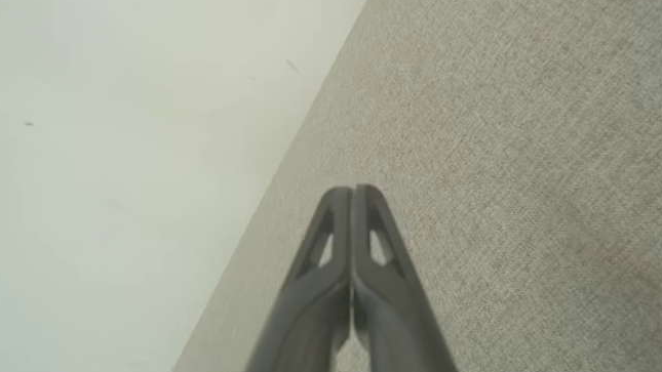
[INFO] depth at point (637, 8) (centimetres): 16
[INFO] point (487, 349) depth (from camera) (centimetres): 18
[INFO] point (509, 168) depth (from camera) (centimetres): 19
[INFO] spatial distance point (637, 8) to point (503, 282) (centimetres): 11
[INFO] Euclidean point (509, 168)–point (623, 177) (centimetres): 5
